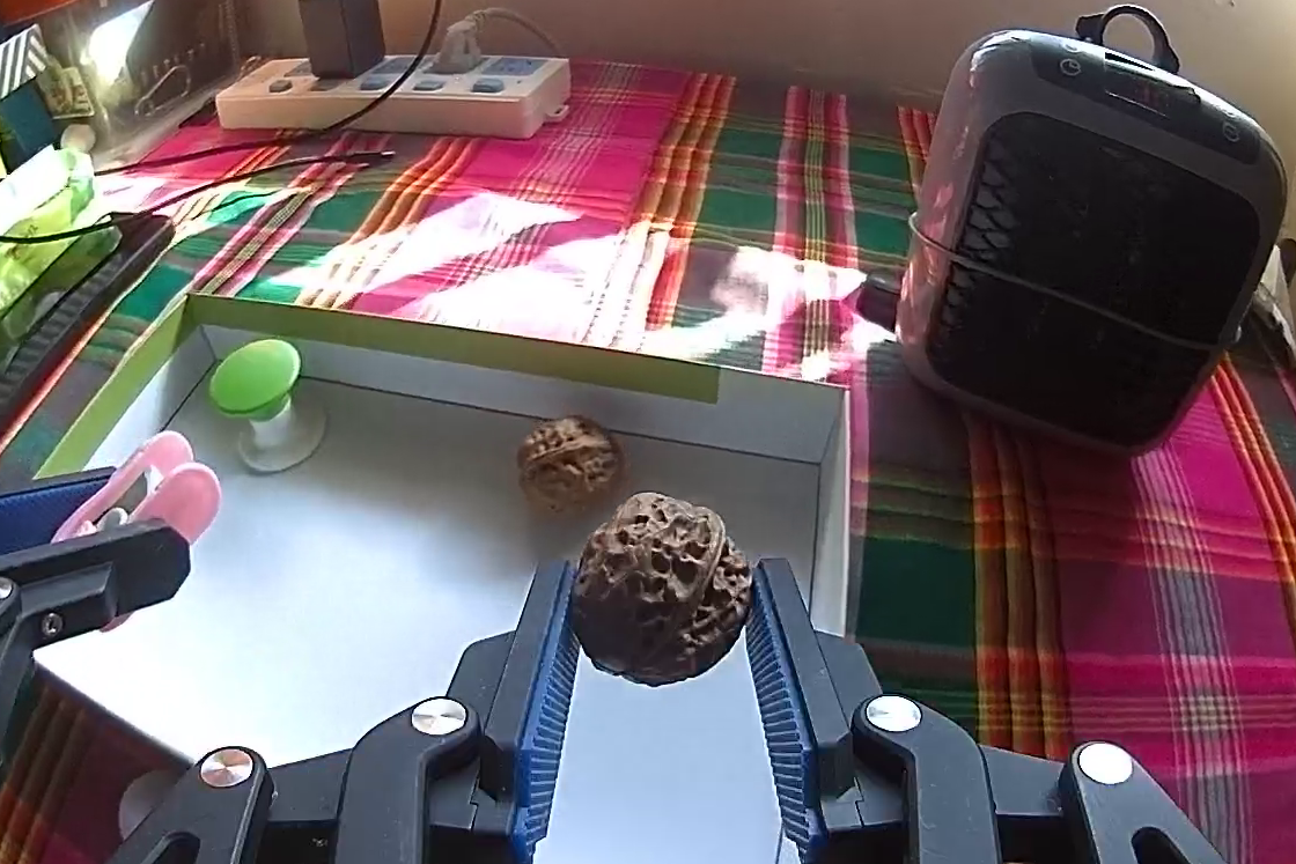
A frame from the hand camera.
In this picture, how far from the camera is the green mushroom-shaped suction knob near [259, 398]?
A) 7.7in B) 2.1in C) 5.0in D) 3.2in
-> A)
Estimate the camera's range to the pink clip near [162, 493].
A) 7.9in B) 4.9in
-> B)
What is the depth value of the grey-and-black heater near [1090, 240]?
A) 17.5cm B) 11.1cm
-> A)
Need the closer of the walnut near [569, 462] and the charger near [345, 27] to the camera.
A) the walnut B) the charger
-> A)
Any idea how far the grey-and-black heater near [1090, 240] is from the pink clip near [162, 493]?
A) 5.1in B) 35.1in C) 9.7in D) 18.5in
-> C)
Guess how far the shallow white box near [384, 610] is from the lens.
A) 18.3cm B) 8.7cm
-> A)
